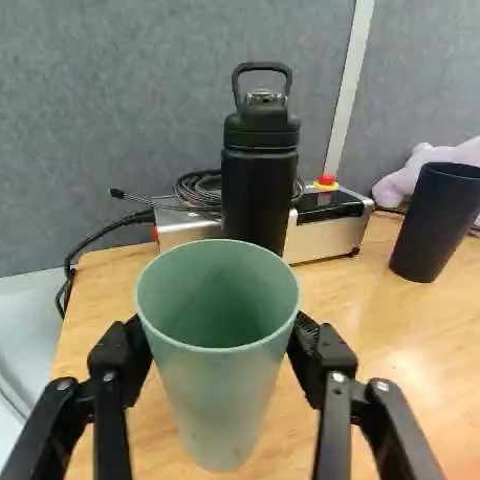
<question>Whats the length of the black tumbler</question>
<answer>18.2 centimetres</answer>
<question>please estimate depth for the black tumbler</question>
<answer>33.6 centimetres</answer>
<question>please estimate depth for the silver control box</question>
<answer>41.3 centimetres</answer>
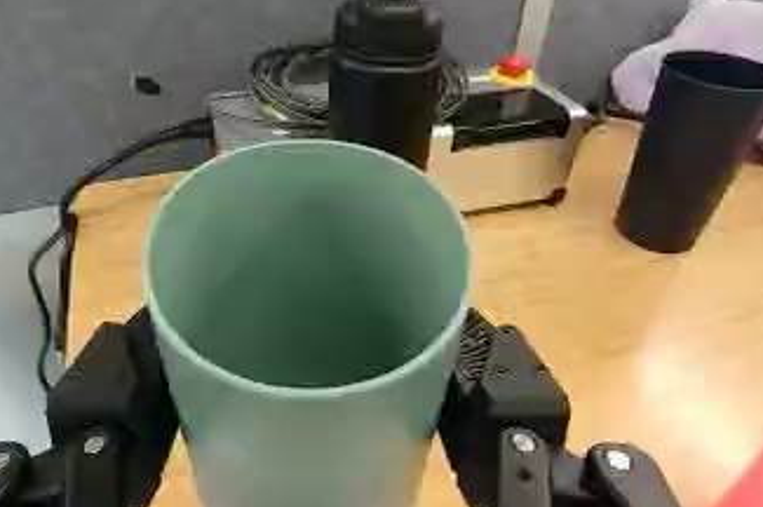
<question>Whats the length of the black cup</question>
<answer>17.9 centimetres</answer>
<question>please estimate depth for the black cup</question>
<answer>45.6 centimetres</answer>
<question>please estimate depth for the black bottle</question>
<answer>34.3 centimetres</answer>
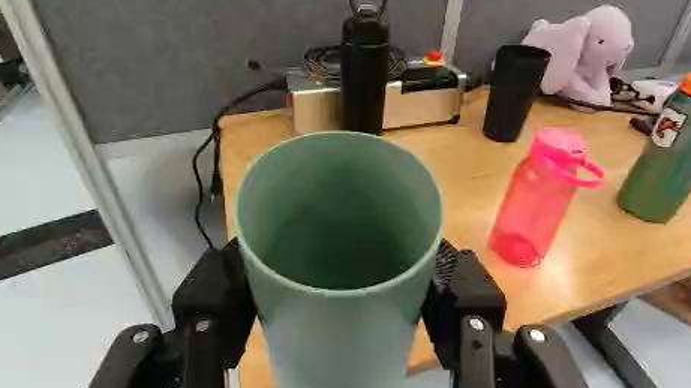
<question>please estimate depth for the metal box</question>
<answer>70.4 centimetres</answer>
<question>please estimate depth for the pink bottle near <541, 204></question>
<answer>39.4 centimetres</answer>
